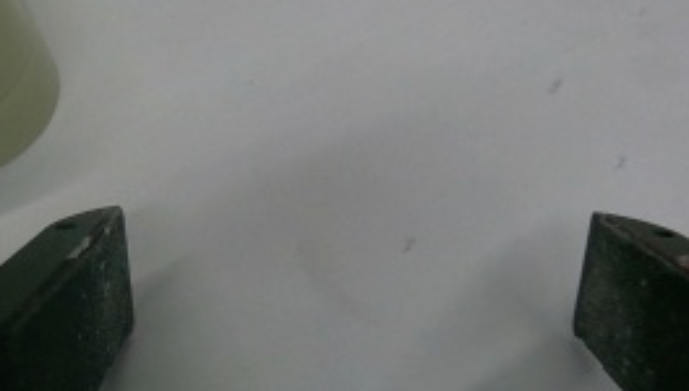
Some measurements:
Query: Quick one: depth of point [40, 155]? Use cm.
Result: 11.1
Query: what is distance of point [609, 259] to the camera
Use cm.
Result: 8.6
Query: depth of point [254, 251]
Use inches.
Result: 4.2
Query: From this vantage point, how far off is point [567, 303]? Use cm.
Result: 11.0
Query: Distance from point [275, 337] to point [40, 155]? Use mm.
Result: 61
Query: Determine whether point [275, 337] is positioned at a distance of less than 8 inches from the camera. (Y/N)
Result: Y
